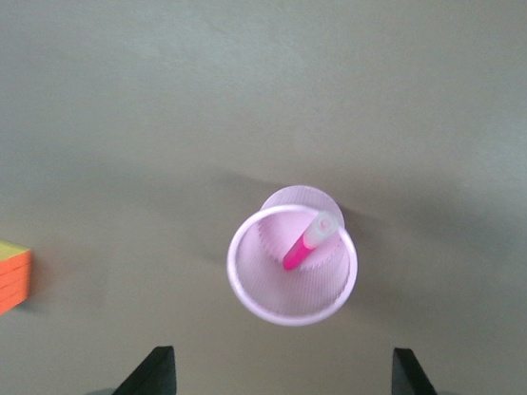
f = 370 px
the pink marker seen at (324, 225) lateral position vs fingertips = Right 22 mm
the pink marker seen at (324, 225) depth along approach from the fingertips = 91 mm
